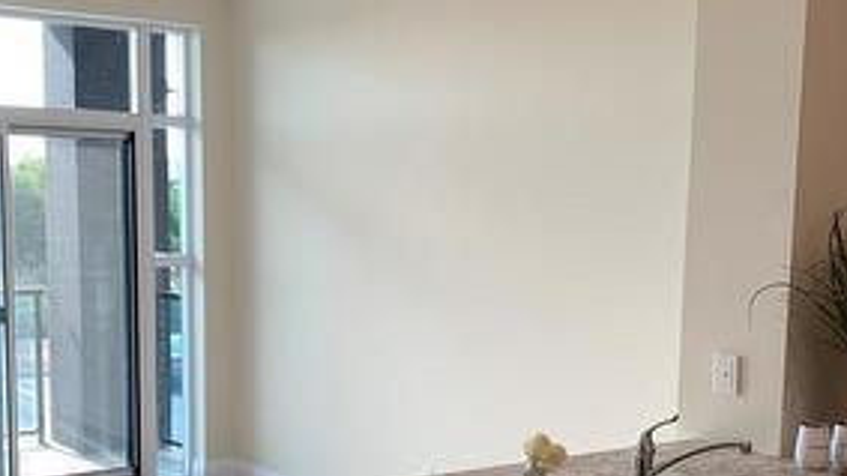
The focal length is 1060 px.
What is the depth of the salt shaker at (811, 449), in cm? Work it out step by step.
Endpoints: (811, 421), (811, 470)
Physical span ≈ 12.8 cm
Span in the image = 470 - 421 = 49 px
Depth = focal length × physical span / span in the image = 1060 × 12.8 / 49 = 276.9 cm
